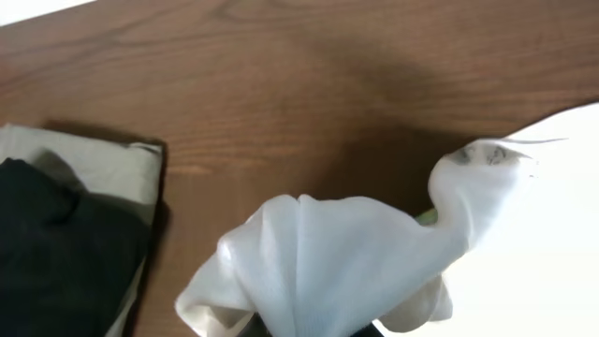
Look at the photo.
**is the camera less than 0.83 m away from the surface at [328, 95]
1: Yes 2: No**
1

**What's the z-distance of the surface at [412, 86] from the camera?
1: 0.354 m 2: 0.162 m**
1

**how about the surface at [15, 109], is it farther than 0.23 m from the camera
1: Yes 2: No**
1

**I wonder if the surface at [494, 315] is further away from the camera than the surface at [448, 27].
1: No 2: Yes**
1

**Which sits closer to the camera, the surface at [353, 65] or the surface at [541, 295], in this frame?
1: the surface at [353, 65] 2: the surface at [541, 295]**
2

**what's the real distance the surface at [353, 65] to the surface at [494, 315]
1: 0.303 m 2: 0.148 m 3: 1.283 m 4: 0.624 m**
1

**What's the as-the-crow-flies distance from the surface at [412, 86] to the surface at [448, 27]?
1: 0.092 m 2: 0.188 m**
1

